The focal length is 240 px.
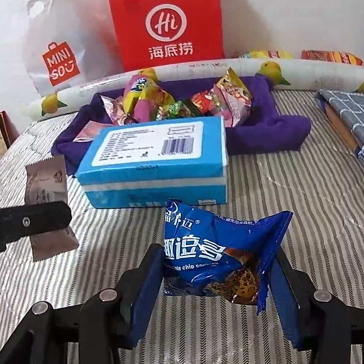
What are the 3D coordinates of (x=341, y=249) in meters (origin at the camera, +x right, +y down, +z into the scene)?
(0.146, 0.063, 0.179)

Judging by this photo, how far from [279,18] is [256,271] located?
620 mm

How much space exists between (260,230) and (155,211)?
0.563 feet

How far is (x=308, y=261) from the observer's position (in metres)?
0.181

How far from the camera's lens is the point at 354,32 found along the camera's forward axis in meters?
0.434

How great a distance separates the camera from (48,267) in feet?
0.718

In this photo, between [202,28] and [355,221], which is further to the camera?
[202,28]

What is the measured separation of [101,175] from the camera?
0.234 m

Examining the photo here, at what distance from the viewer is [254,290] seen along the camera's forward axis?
0.103m

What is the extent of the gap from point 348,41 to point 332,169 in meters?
0.501

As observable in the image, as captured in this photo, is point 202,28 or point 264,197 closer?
point 264,197

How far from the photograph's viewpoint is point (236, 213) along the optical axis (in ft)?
0.769

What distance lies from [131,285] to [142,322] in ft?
0.047

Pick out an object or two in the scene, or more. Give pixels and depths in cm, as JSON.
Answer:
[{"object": "blue cookie packet", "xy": [218, 254], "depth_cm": 10.1}, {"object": "purple cloth", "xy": [265, 130], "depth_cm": 27.6}, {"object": "rolled lemon-print sheet", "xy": [195, 72], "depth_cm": 43.4}, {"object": "red paper bag", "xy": [168, 25], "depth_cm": 41.5}, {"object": "blue tissue pack", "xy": [156, 161], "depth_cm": 22.2}, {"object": "white Miniso bag", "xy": [63, 52], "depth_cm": 43.7}]

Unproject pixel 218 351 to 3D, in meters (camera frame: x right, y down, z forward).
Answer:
(0.023, 0.125, 0.143)

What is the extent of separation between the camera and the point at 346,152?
280 millimetres

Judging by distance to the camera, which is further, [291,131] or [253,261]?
[291,131]

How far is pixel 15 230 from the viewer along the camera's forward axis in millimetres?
110
